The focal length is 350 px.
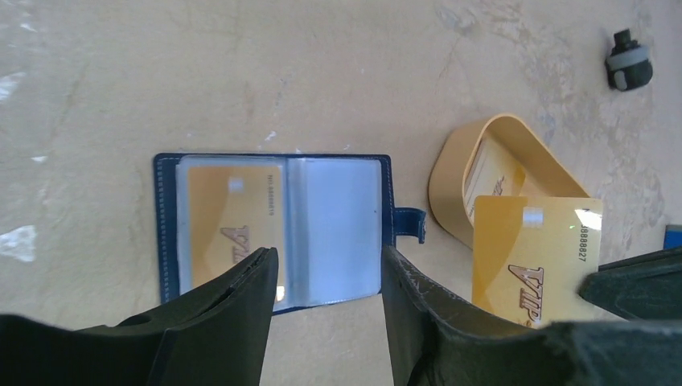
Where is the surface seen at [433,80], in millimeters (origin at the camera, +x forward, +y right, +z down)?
(286, 73, -97)

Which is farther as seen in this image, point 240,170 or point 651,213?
point 651,213

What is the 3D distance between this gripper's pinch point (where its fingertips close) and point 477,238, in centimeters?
7.8

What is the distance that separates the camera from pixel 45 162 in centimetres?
16.9

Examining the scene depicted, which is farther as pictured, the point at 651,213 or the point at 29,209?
the point at 651,213

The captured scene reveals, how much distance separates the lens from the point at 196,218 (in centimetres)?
19.1

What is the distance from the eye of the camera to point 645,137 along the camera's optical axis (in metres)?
0.461

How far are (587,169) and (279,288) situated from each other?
0.378 metres

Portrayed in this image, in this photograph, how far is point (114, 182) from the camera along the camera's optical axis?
182 mm

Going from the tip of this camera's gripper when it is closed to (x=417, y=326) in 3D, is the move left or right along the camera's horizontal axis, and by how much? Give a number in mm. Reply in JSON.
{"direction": "right", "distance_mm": 24}

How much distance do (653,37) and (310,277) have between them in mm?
578

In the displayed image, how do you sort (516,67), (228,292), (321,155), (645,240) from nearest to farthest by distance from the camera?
(228,292) < (321,155) < (516,67) < (645,240)

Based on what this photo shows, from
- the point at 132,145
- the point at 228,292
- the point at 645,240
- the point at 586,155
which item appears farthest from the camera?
the point at 645,240

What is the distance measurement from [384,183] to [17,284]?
0.212m

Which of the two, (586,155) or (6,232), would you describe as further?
(586,155)

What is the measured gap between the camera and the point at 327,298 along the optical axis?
22.9cm

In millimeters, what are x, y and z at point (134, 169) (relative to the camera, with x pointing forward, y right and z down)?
(187, -115, -15)

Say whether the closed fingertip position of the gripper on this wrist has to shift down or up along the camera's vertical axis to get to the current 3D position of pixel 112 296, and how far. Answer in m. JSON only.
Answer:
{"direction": "down", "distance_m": 0.028}

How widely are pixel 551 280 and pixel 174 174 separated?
0.650 feet

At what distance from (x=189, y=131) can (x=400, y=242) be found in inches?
6.61

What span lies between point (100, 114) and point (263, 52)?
99 mm

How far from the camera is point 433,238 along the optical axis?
0.286 meters

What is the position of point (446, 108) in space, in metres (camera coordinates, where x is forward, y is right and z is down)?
(0.293, 0.085, -0.075)

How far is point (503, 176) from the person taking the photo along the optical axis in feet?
1.010

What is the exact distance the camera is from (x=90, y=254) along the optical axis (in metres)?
0.177

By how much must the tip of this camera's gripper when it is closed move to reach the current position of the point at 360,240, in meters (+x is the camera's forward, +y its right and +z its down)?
(0.092, 0.018, 0.005)

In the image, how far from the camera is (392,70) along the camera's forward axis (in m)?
0.267
